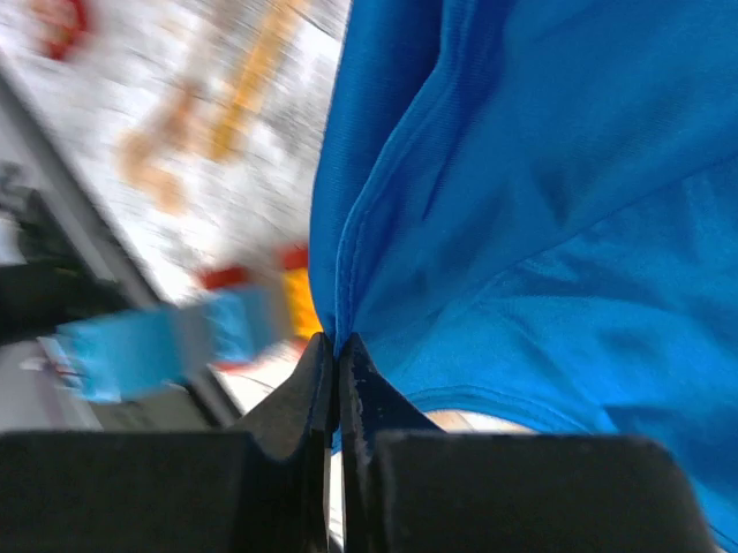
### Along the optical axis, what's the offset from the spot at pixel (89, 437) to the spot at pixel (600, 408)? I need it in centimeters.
~14.8 cm

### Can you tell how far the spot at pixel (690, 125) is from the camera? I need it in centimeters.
~16.0 cm

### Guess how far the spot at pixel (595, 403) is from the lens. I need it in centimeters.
~18.1 cm

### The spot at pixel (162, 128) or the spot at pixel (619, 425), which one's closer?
the spot at pixel (619, 425)

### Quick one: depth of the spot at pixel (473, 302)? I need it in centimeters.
~19.5 cm

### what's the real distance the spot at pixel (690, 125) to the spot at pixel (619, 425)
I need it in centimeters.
~10.4 cm

